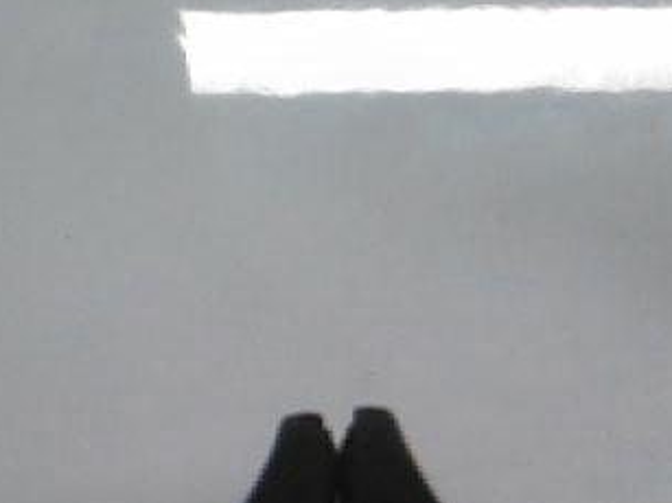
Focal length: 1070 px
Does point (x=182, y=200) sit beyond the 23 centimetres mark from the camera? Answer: Yes
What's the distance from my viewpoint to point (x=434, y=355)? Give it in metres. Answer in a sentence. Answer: Point (x=434, y=355) appears at a camera distance of 0.283 metres.
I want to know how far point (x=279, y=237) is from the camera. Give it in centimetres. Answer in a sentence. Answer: The estimated depth of point (x=279, y=237) from the camera is 29.5 centimetres.
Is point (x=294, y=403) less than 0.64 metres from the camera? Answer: Yes
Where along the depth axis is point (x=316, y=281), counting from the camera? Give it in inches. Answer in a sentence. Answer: Along the camera's viewing axis, point (x=316, y=281) is 11.4 inches out.
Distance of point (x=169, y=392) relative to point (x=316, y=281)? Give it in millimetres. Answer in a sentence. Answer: The distance separating point (x=316, y=281) and point (x=169, y=392) is roughly 48 millimetres.
